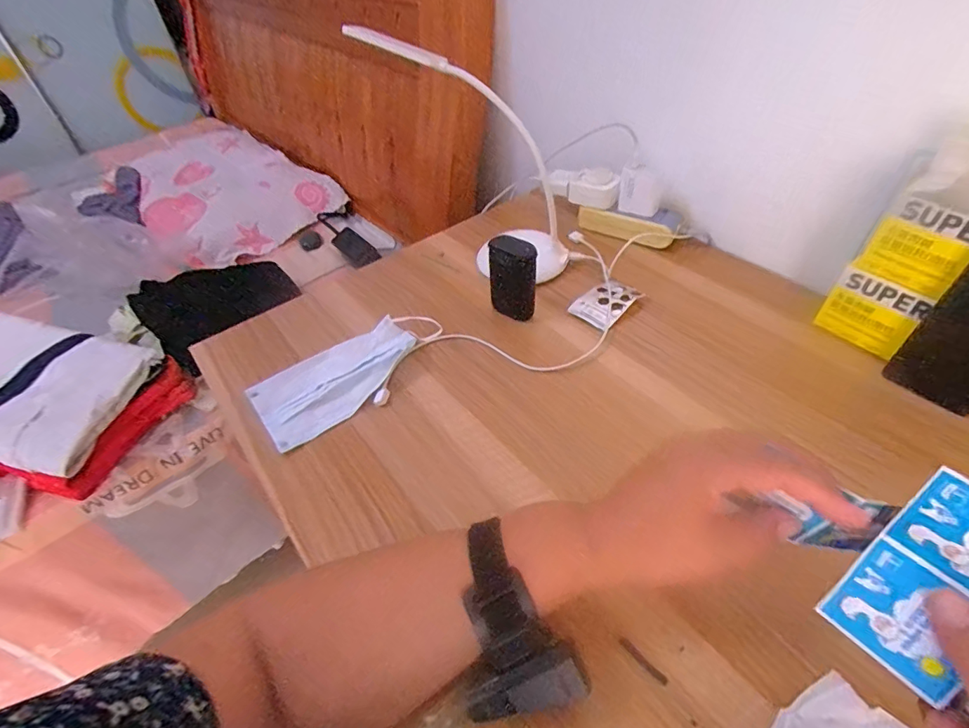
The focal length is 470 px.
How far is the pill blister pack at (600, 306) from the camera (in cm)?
54.6
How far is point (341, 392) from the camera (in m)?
0.479
